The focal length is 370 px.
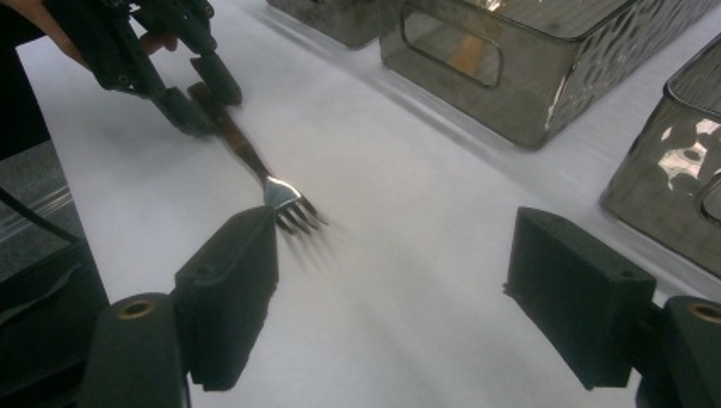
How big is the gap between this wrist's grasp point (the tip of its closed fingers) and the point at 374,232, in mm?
101

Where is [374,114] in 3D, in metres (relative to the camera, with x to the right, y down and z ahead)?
(0.011, -0.066, 0.273)

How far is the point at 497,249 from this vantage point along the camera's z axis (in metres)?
0.198

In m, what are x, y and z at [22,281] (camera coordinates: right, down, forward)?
(-0.352, 0.081, 0.384)

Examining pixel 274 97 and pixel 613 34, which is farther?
pixel 274 97

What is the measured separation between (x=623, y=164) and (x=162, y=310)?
0.670 feet

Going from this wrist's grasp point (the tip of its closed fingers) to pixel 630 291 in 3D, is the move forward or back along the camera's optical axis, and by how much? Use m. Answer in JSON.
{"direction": "back", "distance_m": 0.046}

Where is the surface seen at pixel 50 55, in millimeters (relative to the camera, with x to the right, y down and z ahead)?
(-326, -157, 387)

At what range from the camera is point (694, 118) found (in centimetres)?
14.1

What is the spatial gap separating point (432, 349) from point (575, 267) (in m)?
0.111

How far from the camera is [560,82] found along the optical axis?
19.1 cm

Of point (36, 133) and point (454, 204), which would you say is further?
point (36, 133)

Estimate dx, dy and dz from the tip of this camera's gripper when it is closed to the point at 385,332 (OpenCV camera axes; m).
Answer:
(0.003, 0.056, 0.067)

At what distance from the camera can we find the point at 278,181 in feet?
0.802

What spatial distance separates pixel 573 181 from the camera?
0.713 feet

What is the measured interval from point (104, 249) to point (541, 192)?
10.58 inches

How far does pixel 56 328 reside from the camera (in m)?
0.275

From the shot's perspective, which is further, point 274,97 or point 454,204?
point 274,97

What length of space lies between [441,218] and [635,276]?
0.147 m

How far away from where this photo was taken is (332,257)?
0.678 ft

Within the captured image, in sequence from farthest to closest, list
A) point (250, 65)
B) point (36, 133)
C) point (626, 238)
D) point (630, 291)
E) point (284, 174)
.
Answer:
point (36, 133) → point (250, 65) → point (284, 174) → point (626, 238) → point (630, 291)

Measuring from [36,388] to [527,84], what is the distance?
36.5cm

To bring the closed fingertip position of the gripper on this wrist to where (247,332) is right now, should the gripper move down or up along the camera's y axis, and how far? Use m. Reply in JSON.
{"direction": "down", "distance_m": 0.020}

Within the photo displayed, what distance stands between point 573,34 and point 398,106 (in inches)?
6.29

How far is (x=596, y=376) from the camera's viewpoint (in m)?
0.072

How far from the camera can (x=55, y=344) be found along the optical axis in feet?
0.875

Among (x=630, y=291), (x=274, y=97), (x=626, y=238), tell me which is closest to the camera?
(x=630, y=291)
